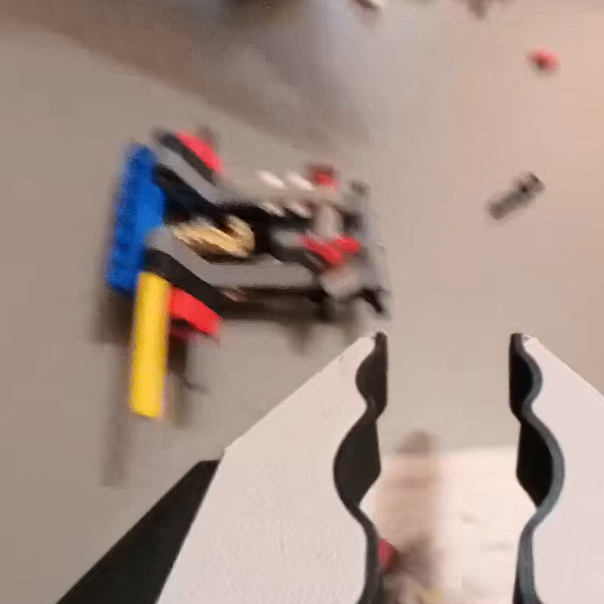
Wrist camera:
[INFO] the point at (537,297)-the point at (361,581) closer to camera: point at (361,581)
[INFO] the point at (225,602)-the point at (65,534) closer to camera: point at (225,602)
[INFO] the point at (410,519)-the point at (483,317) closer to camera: point at (410,519)
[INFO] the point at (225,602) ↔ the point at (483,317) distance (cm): 15.2
